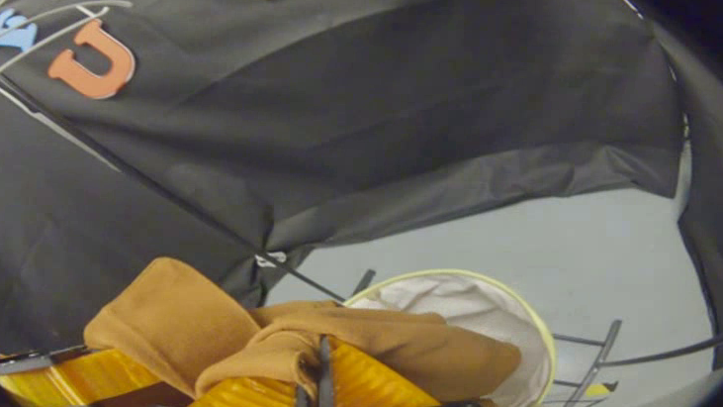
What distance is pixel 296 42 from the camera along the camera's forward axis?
636mm

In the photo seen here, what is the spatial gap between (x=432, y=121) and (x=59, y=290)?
59.79 inches

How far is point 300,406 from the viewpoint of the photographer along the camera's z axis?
75mm

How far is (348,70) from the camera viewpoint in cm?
72.3

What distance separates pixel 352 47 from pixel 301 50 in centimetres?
12.9

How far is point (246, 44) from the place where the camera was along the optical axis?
61.2 centimetres

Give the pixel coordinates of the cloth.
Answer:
(225, 339)

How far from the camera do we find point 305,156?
959 mm

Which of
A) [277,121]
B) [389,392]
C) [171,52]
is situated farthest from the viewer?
[277,121]

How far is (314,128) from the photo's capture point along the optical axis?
876 millimetres

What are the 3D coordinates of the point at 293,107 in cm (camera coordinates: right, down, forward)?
(-18.0, -32.0, 80.5)

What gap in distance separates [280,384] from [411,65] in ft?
2.646

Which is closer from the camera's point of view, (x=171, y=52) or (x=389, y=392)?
(x=389, y=392)

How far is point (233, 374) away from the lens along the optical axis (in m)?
0.092

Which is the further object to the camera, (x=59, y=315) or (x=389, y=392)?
(x=59, y=315)

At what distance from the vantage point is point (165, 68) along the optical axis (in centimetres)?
60.3

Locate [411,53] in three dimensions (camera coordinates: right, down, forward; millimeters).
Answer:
(152, -447, 664)

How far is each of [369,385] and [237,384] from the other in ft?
0.166
